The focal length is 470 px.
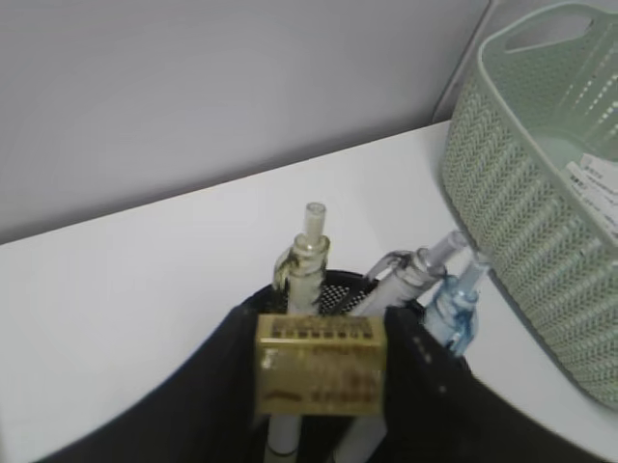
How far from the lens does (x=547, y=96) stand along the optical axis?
30.5 centimetres

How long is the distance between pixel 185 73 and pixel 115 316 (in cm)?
12.0

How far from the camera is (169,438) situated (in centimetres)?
6.6

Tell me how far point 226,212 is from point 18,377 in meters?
0.124

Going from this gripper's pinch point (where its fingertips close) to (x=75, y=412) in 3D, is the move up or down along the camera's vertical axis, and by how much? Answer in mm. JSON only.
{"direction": "down", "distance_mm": 51}

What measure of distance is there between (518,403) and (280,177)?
17.4 centimetres

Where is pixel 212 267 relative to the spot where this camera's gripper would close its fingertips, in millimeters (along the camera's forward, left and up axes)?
(131, 54, 6)

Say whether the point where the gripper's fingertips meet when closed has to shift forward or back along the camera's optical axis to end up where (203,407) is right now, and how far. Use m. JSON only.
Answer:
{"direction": "back", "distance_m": 0.045}

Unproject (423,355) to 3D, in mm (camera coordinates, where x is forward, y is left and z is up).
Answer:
(92, -22, -27)

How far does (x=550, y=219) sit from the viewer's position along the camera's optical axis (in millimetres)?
215

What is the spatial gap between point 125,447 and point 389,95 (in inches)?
10.61

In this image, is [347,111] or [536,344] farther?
[347,111]

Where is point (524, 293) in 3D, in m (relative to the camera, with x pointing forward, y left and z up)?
(0.251, -0.113, -0.042)

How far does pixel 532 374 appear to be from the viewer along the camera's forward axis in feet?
0.802

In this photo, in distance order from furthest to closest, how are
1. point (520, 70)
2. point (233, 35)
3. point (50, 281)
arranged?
point (520, 70) → point (50, 281) → point (233, 35)

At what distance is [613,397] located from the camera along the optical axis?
8.80 inches

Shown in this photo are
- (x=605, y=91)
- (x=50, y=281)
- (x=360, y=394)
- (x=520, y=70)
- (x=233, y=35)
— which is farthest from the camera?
(x=605, y=91)

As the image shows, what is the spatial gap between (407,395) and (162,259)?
183mm

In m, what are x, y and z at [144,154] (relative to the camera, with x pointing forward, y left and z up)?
(0.246, 0.085, 0.030)

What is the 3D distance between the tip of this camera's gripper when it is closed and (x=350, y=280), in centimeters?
3.8

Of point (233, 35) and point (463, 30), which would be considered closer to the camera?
point (233, 35)

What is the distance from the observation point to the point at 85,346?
0.726 feet

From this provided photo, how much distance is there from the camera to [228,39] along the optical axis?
212mm

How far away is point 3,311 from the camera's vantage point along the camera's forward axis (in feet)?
0.737

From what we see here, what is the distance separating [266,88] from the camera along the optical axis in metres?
0.247

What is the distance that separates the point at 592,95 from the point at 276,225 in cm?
21.7

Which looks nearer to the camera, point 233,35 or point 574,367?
point 233,35
